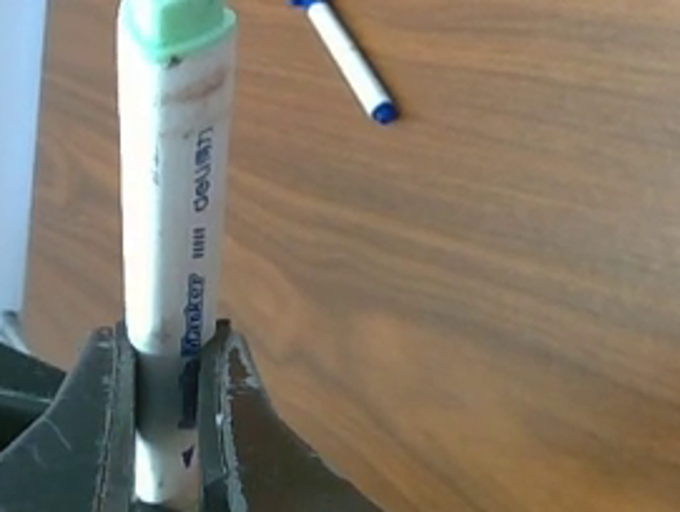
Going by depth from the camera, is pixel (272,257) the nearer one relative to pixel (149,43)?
No.
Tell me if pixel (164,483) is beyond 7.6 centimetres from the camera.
Yes.
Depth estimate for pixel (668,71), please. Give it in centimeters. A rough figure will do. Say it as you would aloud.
Thirty centimetres.
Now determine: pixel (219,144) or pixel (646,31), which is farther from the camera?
Pixel (646,31).
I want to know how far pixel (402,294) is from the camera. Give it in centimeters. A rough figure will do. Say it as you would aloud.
Forty centimetres.
